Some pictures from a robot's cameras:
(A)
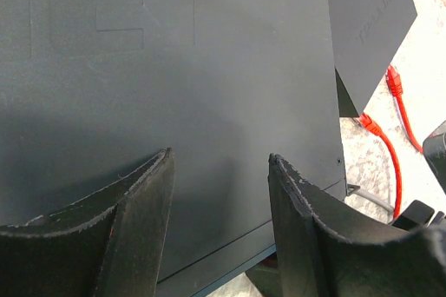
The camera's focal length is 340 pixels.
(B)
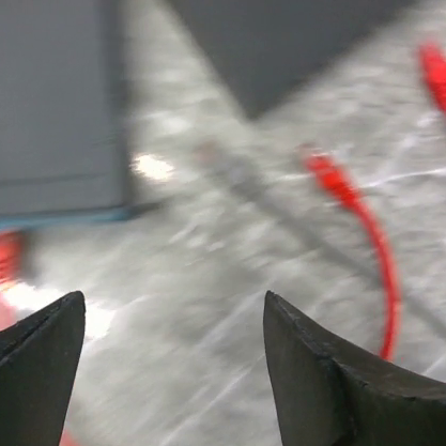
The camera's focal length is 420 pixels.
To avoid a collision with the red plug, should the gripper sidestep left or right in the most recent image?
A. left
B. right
A.

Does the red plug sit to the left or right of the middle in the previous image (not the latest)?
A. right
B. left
A.

